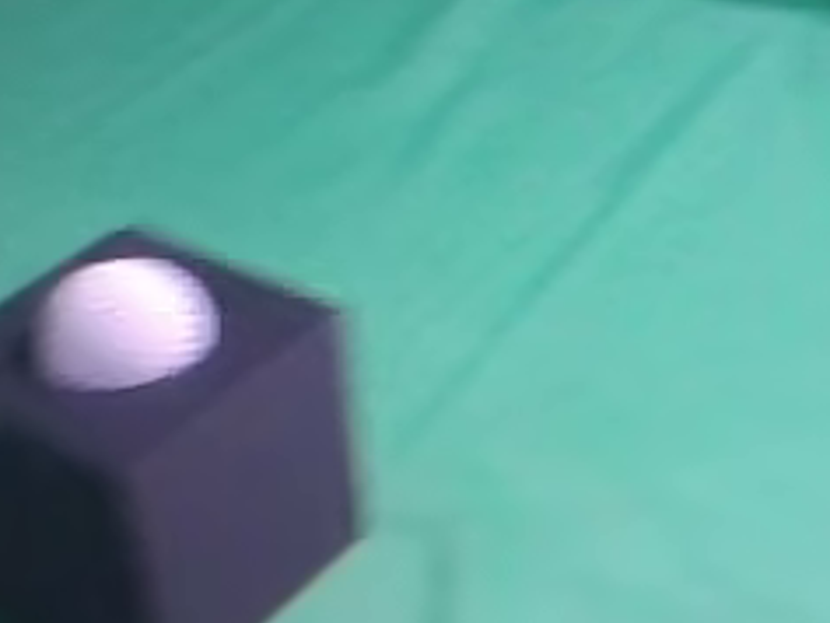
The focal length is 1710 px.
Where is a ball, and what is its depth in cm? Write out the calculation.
Pixel: (124, 320)
Edges: (31, 332), (220, 316)
Span in the image = √((220 - 31)² + (332 - 316)²) = 190 px
Physical span ≈ 4.6 cm
Depth = focal length × physical span / span in the image = 1710 × 4.6 / 190 = 41.4 cm
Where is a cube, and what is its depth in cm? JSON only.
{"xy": [148, 463], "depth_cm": 40.2}
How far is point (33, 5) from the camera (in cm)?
79.9
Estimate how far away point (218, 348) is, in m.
0.43
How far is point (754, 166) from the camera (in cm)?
64.8
